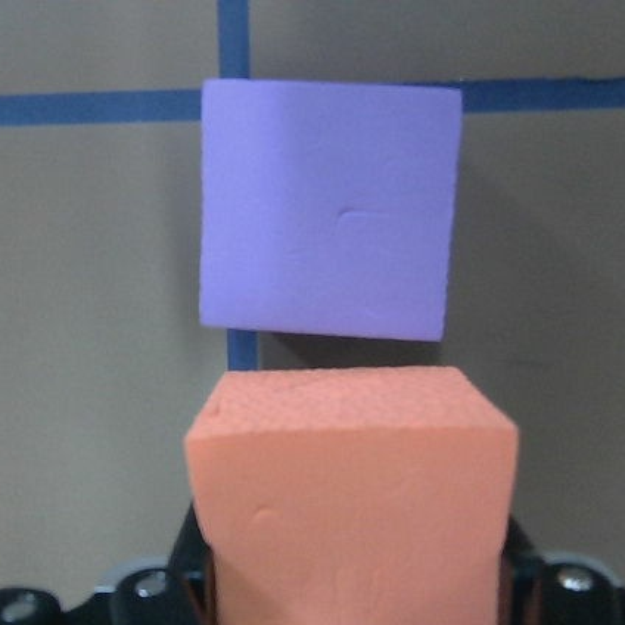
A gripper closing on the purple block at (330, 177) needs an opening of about 57 mm.
